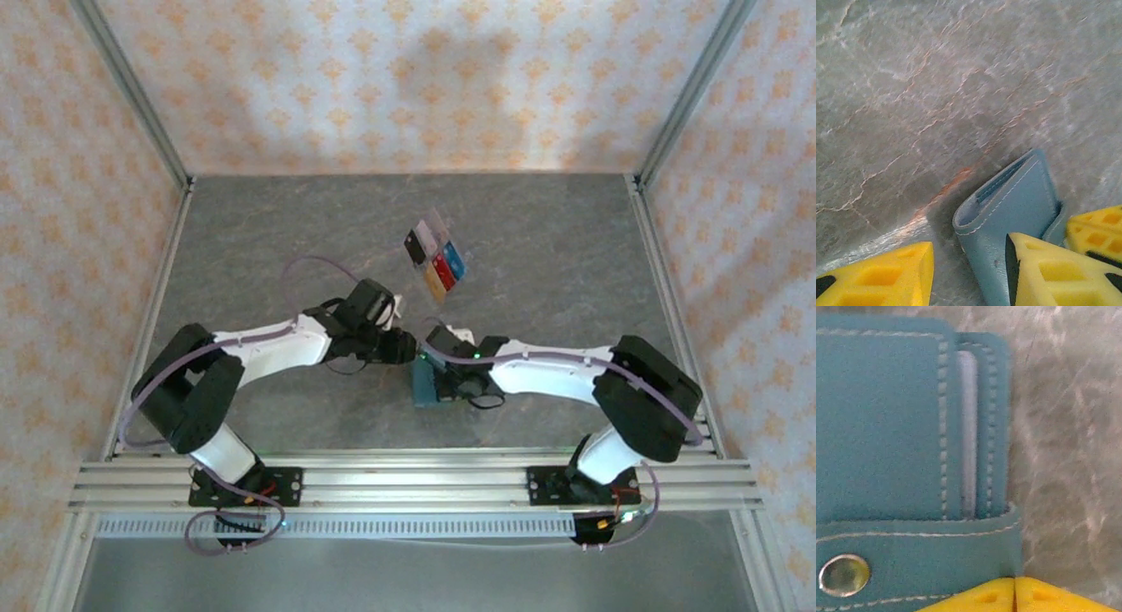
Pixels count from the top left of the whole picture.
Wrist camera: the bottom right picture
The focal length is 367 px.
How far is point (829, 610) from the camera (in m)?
0.082
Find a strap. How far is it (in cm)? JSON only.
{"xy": [927, 549], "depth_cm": 8.1}
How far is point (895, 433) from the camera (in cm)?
7.8
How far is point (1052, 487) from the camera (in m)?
0.092
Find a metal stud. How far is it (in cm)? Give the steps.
Position in the image: (843, 575)
Opposite edges: (819, 576), (868, 576)
Apparent size = 868 − 819 = 49 px
Physical size ≈ 1.1 cm
Depth = focal length × physical size ÷ apparent size = 367 × 1.1 ÷ 49 = 8.2 cm
